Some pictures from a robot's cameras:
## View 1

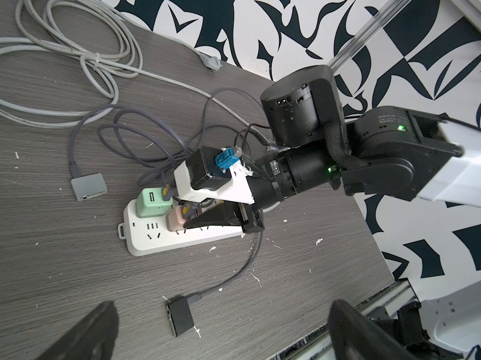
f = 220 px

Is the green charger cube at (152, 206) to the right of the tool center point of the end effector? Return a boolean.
False

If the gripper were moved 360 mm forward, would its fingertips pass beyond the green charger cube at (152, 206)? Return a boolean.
True

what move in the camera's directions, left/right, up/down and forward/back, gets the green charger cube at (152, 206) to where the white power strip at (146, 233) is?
Left by 15 mm; down by 38 mm; forward by 18 mm.

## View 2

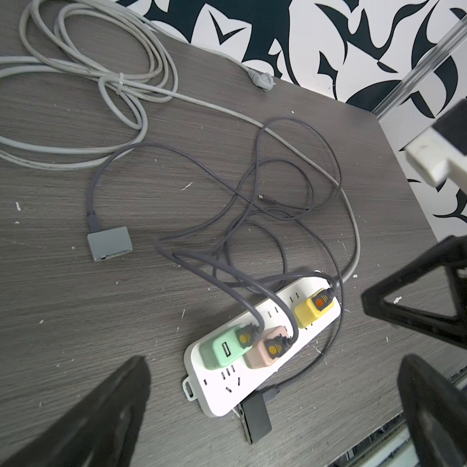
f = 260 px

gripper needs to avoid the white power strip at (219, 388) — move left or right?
Right.

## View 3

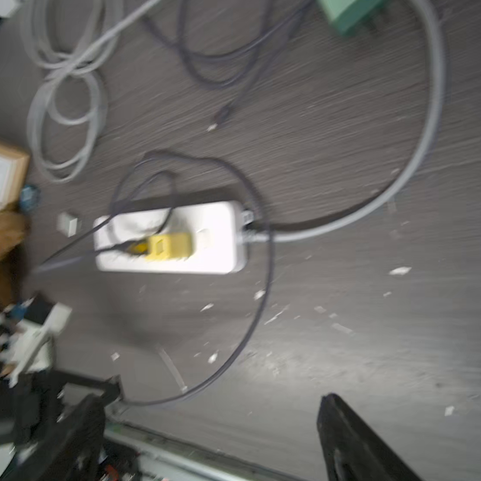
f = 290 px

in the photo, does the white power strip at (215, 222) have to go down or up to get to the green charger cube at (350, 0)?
Up.

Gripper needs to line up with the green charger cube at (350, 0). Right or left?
Right.

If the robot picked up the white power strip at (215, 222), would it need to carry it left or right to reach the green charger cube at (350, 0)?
Right.

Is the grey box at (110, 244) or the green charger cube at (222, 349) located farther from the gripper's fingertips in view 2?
The grey box.

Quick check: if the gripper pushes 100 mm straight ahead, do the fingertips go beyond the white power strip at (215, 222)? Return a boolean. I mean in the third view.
False

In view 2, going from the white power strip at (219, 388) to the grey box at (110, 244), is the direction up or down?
Up.

